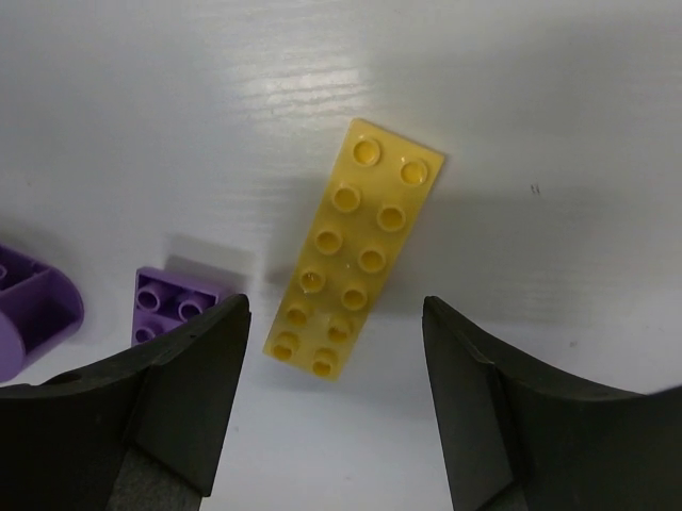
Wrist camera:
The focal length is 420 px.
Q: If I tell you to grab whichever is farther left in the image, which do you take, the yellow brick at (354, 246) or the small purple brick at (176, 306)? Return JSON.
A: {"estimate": "the small purple brick"}
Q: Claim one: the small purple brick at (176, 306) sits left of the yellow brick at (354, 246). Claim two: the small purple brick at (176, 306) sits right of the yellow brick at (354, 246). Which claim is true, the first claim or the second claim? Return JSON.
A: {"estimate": "the first claim"}
